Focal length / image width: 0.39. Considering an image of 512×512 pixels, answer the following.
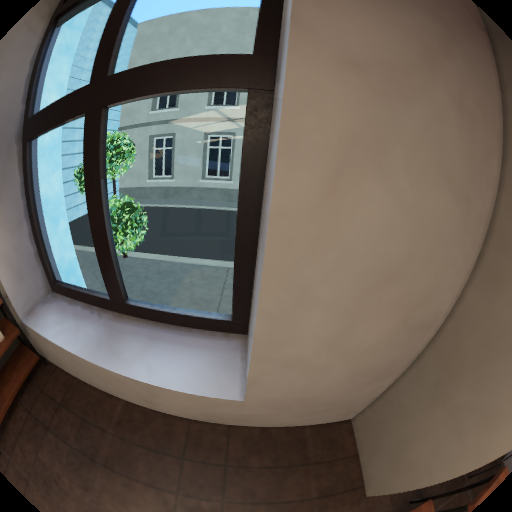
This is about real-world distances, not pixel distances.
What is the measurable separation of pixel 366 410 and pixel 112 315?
2273 mm

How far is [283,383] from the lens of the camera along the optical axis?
854 millimetres

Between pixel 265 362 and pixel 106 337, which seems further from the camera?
pixel 106 337

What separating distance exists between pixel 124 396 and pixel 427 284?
2175 mm

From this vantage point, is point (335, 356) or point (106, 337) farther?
point (106, 337)

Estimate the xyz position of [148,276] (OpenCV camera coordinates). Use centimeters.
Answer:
(-174.8, 33.3, 295.0)

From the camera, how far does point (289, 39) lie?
27.7cm

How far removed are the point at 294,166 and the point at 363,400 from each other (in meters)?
1.561

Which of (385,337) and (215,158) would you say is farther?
(215,158)

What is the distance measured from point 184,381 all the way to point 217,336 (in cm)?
44.7

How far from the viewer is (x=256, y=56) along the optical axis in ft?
2.142

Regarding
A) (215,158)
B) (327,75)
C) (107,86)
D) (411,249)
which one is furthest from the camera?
(215,158)

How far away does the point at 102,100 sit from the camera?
698 mm

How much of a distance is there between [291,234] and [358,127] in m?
0.331

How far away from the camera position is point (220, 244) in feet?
14.362

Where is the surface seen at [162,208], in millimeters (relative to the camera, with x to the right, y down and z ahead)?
(-3481, -1768, 6815)

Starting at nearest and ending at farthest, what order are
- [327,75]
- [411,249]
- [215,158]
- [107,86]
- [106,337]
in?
[327,75], [411,249], [107,86], [106,337], [215,158]

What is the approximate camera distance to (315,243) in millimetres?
521

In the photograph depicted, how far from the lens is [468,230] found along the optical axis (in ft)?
1.554

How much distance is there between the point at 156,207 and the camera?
691.7cm

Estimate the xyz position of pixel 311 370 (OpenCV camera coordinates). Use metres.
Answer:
(0.255, 0.525, 0.799)

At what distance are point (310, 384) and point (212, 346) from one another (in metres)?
0.743

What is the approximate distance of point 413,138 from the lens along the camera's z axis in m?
0.369
